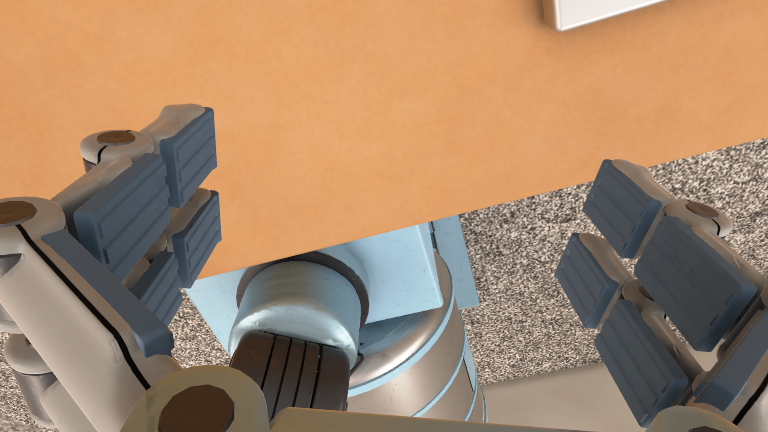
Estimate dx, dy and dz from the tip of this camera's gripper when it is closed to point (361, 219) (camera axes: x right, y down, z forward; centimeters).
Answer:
(-3.2, 0.9, 37.1)

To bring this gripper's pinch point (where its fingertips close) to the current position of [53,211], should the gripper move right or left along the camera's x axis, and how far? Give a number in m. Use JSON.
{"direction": "left", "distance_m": 0.063}

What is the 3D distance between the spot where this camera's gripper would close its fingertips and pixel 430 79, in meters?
0.32

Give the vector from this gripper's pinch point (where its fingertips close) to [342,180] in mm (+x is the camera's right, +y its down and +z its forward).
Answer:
(-52, -34, 344)

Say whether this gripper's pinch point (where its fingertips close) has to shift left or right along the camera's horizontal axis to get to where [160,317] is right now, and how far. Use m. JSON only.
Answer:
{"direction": "left", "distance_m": 0.063}

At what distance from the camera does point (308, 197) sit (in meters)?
0.50

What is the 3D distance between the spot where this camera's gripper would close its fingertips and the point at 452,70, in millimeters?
320

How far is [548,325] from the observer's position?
5.305ft

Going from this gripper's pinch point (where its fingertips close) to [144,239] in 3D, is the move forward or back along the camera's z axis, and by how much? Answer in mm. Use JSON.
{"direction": "back", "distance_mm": 51}

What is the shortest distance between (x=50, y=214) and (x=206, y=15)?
38.8 centimetres

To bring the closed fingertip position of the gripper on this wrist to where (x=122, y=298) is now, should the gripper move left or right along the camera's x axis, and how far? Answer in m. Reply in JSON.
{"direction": "left", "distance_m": 0.043}

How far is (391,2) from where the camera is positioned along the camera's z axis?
0.40 meters

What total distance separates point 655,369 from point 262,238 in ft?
1.55

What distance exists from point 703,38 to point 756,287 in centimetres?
43.3

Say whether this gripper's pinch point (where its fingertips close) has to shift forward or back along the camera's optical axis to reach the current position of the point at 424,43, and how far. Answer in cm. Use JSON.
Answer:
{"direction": "forward", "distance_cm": 27.0}

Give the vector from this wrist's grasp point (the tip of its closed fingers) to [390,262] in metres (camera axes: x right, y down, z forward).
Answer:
(0.004, 0.078, 0.548)

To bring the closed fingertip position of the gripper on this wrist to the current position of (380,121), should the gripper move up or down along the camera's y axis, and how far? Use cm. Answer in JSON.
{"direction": "up", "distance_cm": 9.2}

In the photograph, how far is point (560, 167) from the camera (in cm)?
48.8

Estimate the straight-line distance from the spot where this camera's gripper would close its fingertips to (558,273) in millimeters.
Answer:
63

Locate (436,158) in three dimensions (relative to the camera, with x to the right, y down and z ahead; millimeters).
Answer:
(57, -62, 480)
